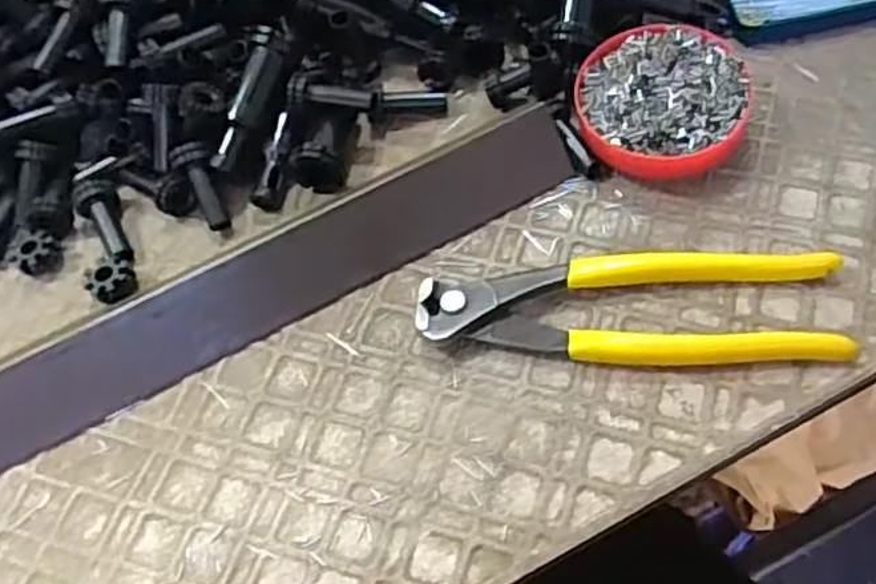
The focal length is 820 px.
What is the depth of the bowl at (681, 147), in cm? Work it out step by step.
Edges: (572, 97), (752, 97)
Actual size parallel to the image plane ≈ 8.1 cm
Size in the image = 752 − 572 = 180 px
Distance = focal length × actual size ÷ size in the image = 820 × 8.1 ÷ 180 = 36.9 cm
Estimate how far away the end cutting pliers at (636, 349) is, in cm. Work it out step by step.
Edges: (427, 340), (854, 340)
Actual size parallel to the image plane ≈ 17.0 cm
Size in the image = 854 − 427 = 427 px
Distance = focal length × actual size ÷ size in the image = 820 × 17.0 ÷ 427 = 32.6 cm
